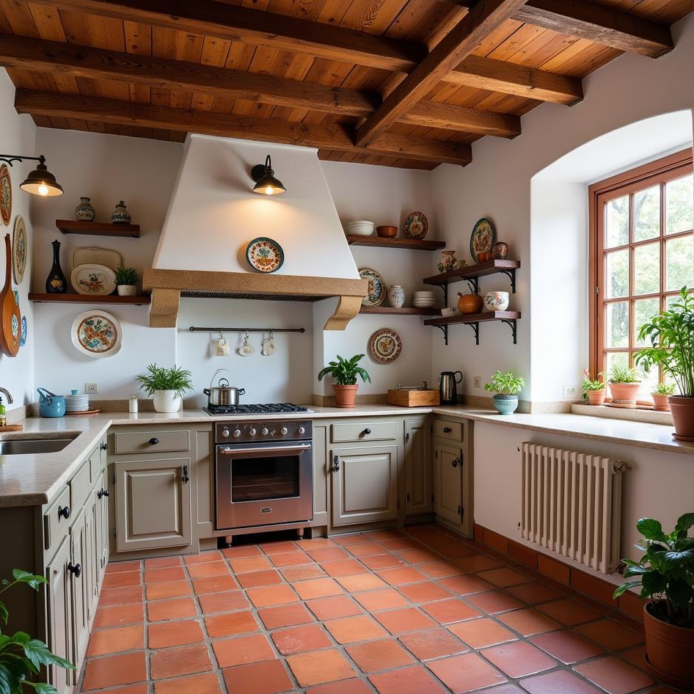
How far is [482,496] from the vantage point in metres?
3.50

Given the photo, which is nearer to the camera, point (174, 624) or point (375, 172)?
point (174, 624)

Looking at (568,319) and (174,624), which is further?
(568,319)

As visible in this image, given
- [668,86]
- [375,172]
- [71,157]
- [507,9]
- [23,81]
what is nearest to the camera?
[507,9]

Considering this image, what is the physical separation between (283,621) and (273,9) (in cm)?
274

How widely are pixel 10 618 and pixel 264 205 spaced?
2785 mm

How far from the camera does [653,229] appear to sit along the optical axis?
3127 mm

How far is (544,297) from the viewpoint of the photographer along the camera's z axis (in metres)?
3.52

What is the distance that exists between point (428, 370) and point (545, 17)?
273 cm

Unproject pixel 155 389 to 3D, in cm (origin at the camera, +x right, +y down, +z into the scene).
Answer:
(-124, 28, 362)

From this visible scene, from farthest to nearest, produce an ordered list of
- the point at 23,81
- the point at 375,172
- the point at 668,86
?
the point at 375,172, the point at 23,81, the point at 668,86

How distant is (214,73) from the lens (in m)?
3.00

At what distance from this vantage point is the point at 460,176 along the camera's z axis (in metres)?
4.27

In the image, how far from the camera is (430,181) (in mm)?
4653

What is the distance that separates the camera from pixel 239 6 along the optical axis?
8.05 feet

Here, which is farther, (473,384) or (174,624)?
(473,384)

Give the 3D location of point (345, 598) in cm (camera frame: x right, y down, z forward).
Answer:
(-1, 124, 276)

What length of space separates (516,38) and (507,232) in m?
1.29

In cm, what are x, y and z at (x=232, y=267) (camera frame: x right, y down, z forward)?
(-72, -50, 355)

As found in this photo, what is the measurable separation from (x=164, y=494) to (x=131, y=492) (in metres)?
0.18

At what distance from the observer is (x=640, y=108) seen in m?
2.76

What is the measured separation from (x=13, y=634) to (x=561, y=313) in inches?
126

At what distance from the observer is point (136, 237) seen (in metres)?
3.90
